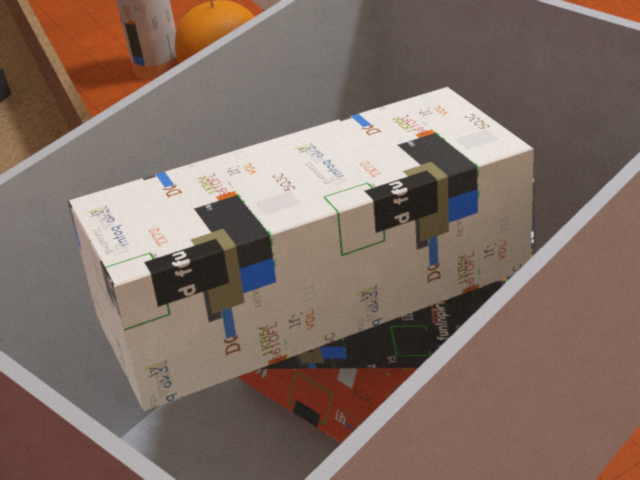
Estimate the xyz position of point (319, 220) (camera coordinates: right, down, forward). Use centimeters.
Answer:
(0.0, -0.9, 48.1)

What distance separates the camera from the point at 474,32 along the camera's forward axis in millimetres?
683

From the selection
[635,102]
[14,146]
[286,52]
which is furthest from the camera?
[14,146]

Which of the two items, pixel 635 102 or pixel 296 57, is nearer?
pixel 635 102

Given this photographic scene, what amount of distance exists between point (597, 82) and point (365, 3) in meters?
0.168

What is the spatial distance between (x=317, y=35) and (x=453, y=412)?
32.2 centimetres

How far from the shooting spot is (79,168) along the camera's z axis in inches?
23.05

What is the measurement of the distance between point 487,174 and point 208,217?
5.20 inches

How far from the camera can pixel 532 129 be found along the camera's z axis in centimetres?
69.6

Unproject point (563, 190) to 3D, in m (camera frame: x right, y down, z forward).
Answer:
(0.158, -0.032, 0.707)

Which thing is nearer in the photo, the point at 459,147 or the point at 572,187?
the point at 459,147

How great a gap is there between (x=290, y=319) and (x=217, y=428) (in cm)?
21.9

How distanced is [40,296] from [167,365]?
0.146 meters

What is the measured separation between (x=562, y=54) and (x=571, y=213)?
117 mm

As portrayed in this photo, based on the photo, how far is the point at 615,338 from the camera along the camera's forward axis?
0.572m

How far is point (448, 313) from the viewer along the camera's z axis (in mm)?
573

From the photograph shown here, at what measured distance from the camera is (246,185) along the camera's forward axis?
0.509 meters

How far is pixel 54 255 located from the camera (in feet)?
1.954

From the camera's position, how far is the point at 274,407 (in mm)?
705

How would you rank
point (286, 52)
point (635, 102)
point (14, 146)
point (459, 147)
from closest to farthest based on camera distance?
point (459, 147) < point (635, 102) < point (286, 52) < point (14, 146)

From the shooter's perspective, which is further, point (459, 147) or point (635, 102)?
point (635, 102)

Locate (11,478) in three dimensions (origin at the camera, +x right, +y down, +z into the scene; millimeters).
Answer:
(-154, 119, 543)

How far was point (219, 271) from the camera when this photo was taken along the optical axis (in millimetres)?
471
